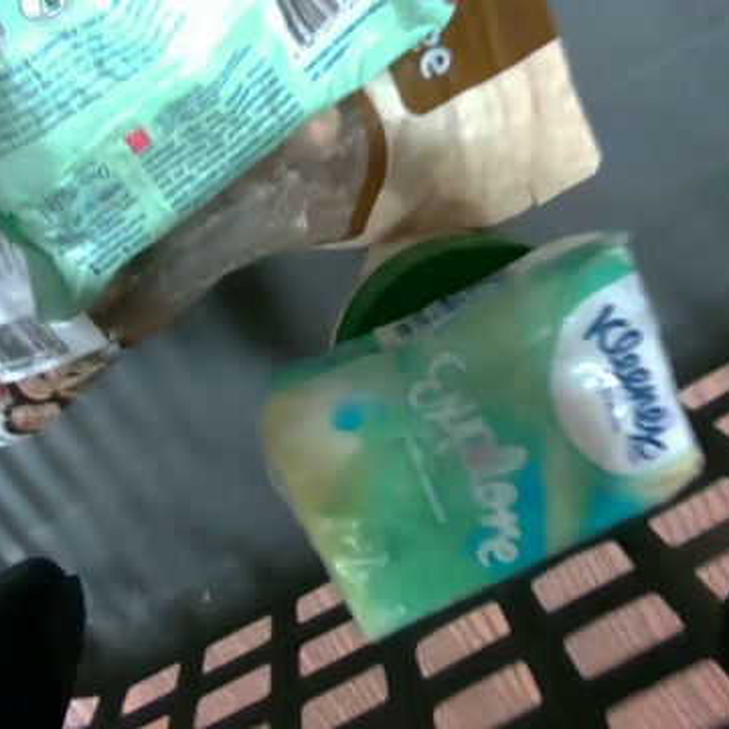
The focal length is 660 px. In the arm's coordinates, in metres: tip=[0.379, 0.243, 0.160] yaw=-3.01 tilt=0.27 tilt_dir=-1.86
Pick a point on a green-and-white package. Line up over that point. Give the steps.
Green-and-white package: pixel (480, 434)
Spot straight below the gripper: (365, 521)
Offset right in the picture ≈ 0.020 m
Offset up in the picture ≈ 0.016 m
Picture right, in the arm's axes = (cos(yaw), sin(yaw)) = (cos(-3.01), sin(-3.01)) = (-0.991, -0.131)
Picture up, in the arm's axes = (-sin(yaw), cos(yaw)) = (0.131, -0.991)
Move = offset right × picture right + offset up × picture up = 0.020 × (-0.991, -0.131) + 0.016 × (0.131, -0.991) = (-0.018, -0.018) m
Target = tip + move = (0.379, 0.243) + (-0.018, -0.018) = (0.361, 0.225) m
Length of the move = √((-0.018)² + (-0.018)²) = 0.025 m
Lined up before the move (within 0.02 m)? 0.025 ≥ 0.02, so no
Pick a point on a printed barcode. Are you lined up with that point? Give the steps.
Printed barcode: pixel (23, 343)
Spot straight below the gripper: (365, 521)
Offset right in the picture ≈ -0.091 m
Offset up in the picture ≈ 0.020 m
Picture right, in the arm's axes = (cos(yaw), sin(yaw)) = (cos(-3.01), sin(-3.01)) = (-0.991, -0.131)
Picture up, in the arm's axes = (-sin(yaw), cos(yaw)) = (0.131, -0.991)
Move = offset right × picture right + offset up × picture up = -0.091 × (-0.991, -0.131) + 0.020 × (0.131, -0.991) = (0.093, -0.008) m
Target = tip + move = (0.379, 0.243) + (0.093, -0.008) = (0.472, 0.235) m
Length of the move = √(0.093² + (-0.008)²) = 0.093 m
Lined up (within 0.02 m)? 0.093 ≥ 0.02, so no
